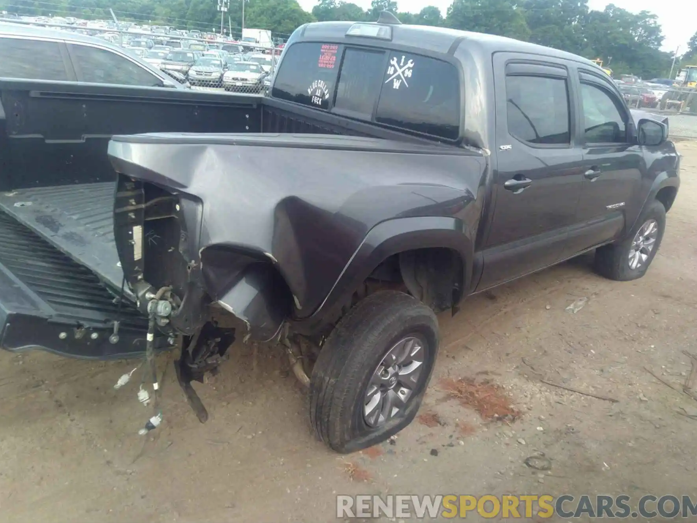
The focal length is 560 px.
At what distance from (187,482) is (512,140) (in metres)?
2.52

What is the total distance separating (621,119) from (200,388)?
3724mm

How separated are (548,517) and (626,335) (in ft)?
7.38

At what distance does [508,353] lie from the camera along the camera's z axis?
158 inches

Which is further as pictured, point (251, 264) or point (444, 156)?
point (444, 156)

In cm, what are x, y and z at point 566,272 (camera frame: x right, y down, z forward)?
(220, 11, 562)

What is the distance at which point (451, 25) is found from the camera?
50.3m

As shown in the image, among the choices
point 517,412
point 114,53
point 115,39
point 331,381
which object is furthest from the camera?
point 115,39

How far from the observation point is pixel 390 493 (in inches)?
106

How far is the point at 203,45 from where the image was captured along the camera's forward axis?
23960 millimetres

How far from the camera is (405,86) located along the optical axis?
3.31 meters

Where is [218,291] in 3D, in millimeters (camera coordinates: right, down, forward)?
(-499, 114, 2133)

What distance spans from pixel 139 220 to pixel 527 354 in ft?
9.62

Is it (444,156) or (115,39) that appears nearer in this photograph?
(444,156)

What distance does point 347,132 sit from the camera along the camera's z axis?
3554 millimetres

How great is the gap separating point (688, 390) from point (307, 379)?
2.60 m

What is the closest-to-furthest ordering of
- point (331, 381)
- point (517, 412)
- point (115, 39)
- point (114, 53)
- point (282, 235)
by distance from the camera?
point (282, 235), point (331, 381), point (517, 412), point (114, 53), point (115, 39)

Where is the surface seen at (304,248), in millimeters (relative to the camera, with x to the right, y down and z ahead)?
(-179, -54, 2253)

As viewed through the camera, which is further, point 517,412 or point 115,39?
point 115,39

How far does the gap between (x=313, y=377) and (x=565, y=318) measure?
2739 millimetres

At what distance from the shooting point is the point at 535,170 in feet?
11.1

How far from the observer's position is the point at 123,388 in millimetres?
3186

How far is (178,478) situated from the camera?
265cm
